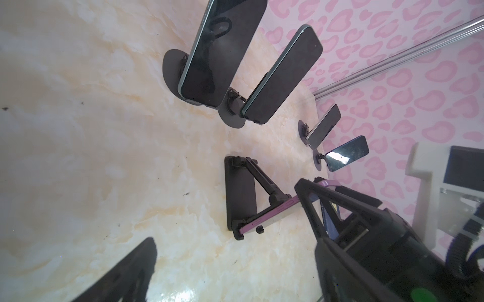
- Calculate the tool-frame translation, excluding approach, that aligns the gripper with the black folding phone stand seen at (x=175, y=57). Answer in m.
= left: 0.088 / up: 0.092
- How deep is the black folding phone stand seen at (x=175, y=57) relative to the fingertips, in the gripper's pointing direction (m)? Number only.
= 0.232
